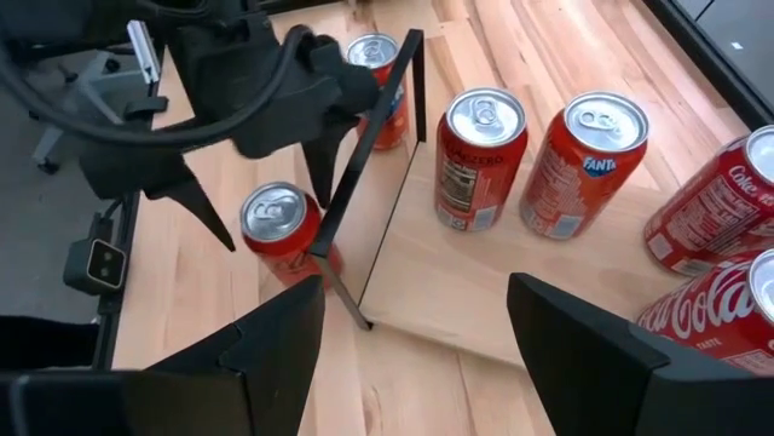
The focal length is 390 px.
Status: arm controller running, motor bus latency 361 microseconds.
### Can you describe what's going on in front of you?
Several red drink cans are standing on a light wooden work surface, some on either side of a thin black-edged divider. A dark robotic gripper reaches in from the upper left near one of the cans, and the black fingers of my own gripper show at the bottom.

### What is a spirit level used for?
A spirit level is used to check whether a surface is perfectly horizontal or vertical.

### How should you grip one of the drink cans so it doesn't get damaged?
Gently around the sides, without squeezing hard.

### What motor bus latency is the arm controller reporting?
The motor bus latency is 361 microseconds.

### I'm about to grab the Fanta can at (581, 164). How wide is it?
About 2.5 in across.

